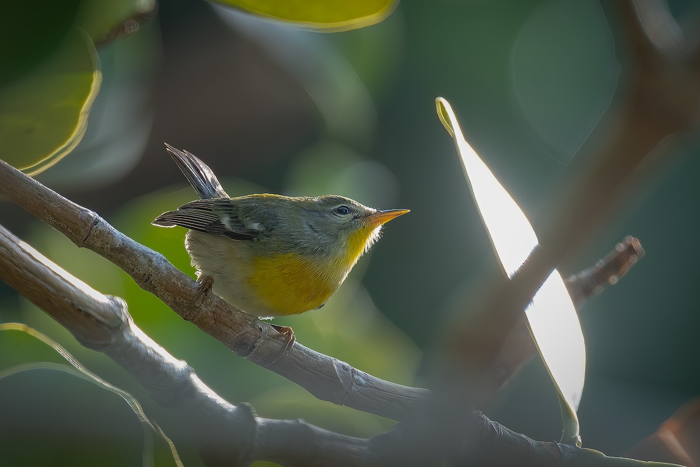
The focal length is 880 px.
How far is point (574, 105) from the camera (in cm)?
38.2
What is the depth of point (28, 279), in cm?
18.4
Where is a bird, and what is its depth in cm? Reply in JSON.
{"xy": [272, 243], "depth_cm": 28.0}
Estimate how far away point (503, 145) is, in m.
0.398
